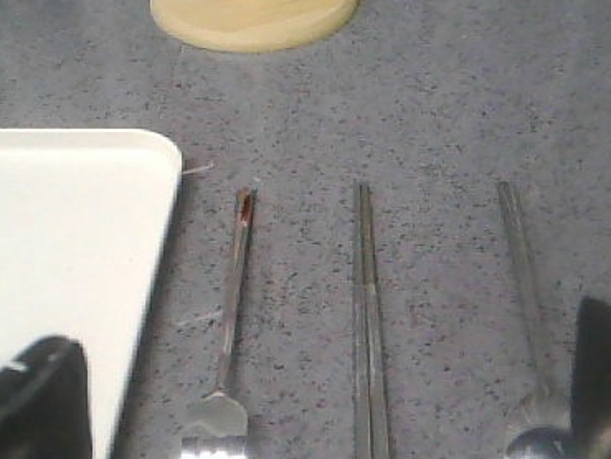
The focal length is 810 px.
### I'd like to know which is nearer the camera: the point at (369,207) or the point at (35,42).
The point at (369,207).

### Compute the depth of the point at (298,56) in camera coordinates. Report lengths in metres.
0.528 m.

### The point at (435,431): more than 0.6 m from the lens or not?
Nope.

